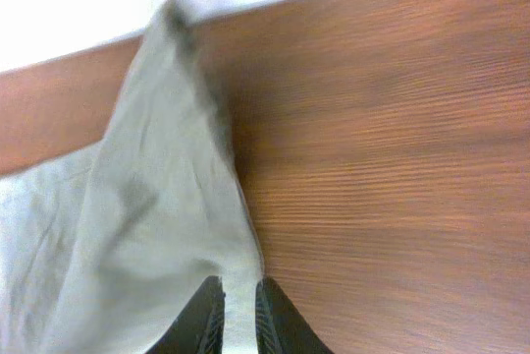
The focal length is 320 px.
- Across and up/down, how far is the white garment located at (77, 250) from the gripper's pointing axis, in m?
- Left 0.128 m; down 0.086 m.
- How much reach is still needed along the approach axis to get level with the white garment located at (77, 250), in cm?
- Approximately 13.0 cm.
